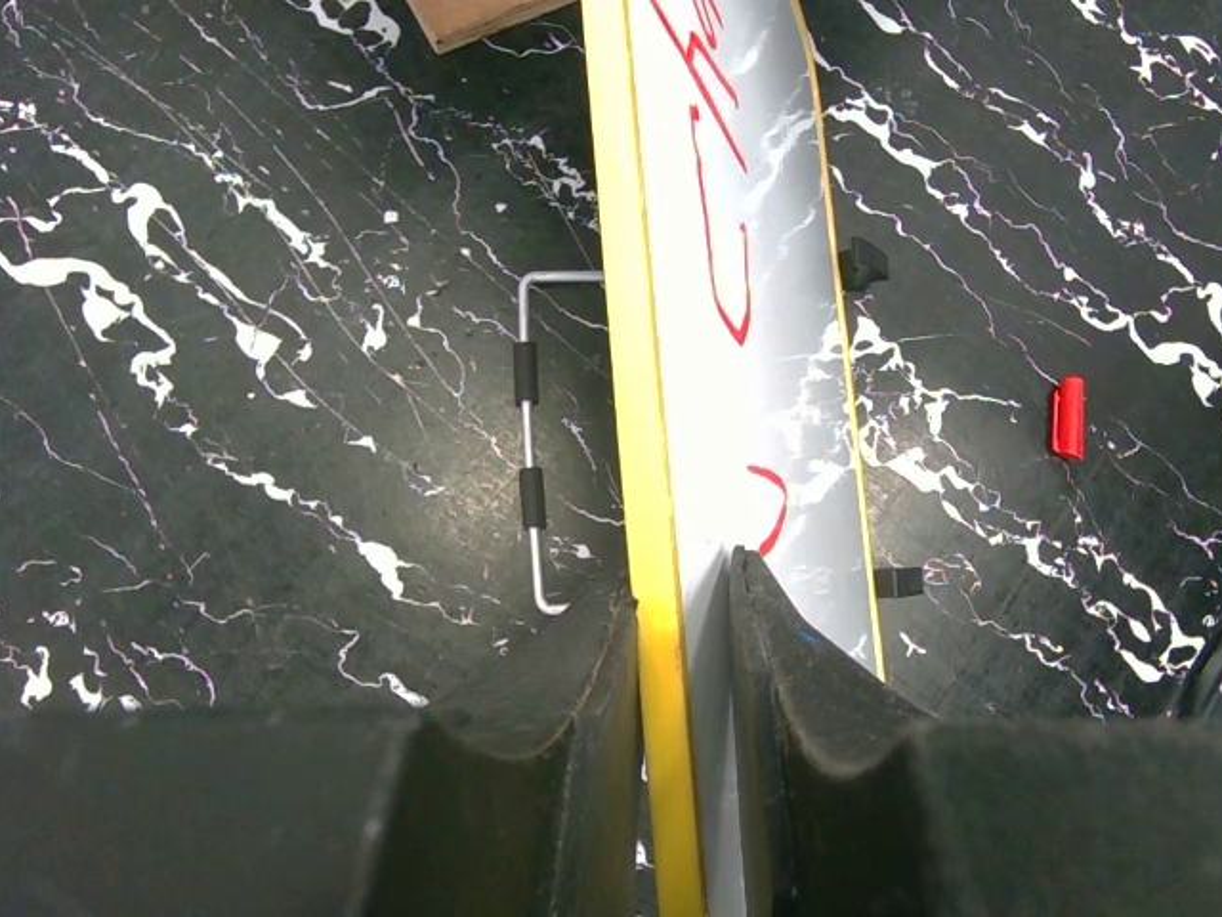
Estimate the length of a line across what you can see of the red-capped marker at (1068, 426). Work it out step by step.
Physical span ≈ 4.2 cm
Edge pixels: (1067, 459), (1071, 377)
Span in the image = √((1071 - 1067)² + (459 - 377)²) = 82 px
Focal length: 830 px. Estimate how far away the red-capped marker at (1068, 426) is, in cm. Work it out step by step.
Distance from the camera = focal length × physical span / span in the image = 830 × 4.2 / 82 = 42.5 cm
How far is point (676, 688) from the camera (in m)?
0.116
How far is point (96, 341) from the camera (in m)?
0.339
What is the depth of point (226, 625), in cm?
33.8
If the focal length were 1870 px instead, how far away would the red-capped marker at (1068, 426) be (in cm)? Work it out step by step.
Distance from the camera = focal length × physical span / span in the image = 1870 × 4.2 / 82 = 95.8 cm
